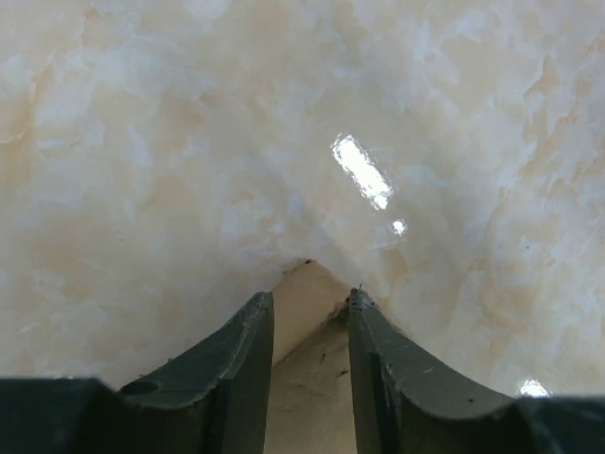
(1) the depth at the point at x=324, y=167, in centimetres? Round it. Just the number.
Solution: 25
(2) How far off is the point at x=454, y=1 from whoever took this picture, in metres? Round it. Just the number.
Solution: 0.26
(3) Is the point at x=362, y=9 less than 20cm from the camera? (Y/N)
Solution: N
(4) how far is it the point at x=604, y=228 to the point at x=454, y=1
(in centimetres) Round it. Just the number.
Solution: 16
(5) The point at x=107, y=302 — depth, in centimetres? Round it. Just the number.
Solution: 23
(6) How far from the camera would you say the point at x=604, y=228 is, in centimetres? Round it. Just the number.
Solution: 28
